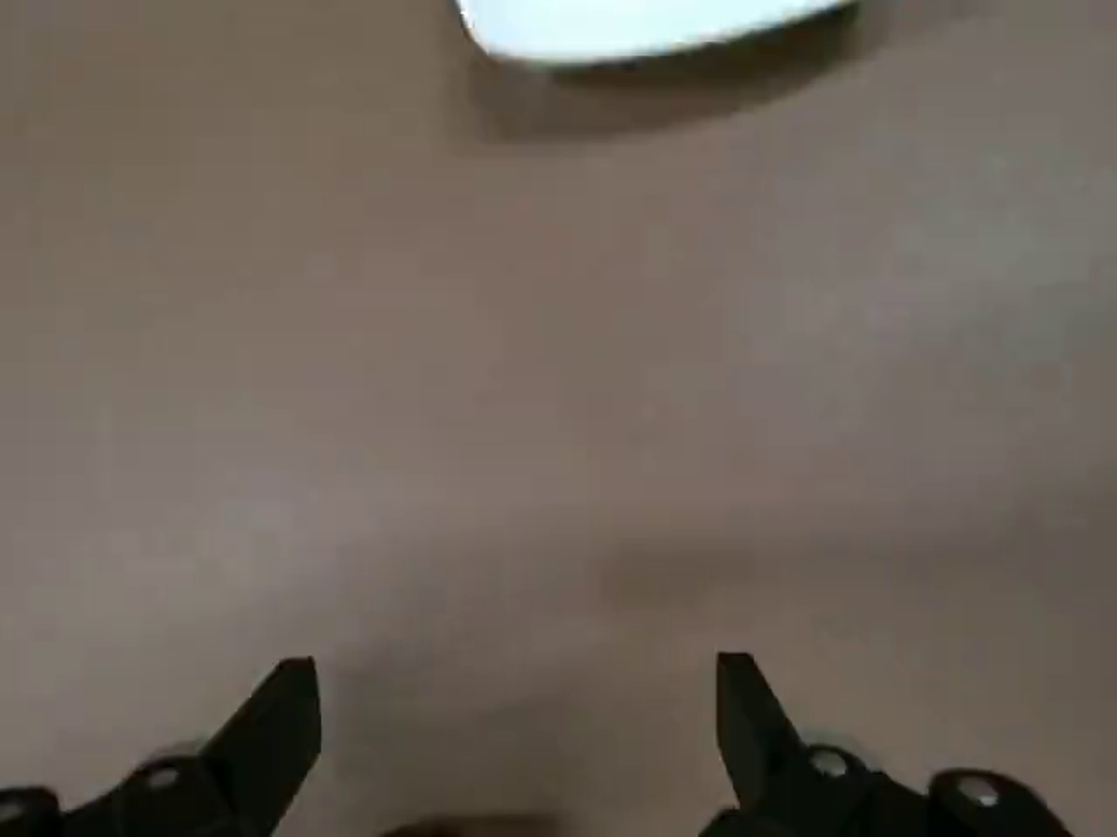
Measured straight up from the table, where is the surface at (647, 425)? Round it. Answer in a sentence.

The surface at (647, 425) is 0.00 meters above the table.

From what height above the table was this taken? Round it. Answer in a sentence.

The camera is 0.23 meters above the table.

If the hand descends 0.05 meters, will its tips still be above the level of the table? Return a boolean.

true

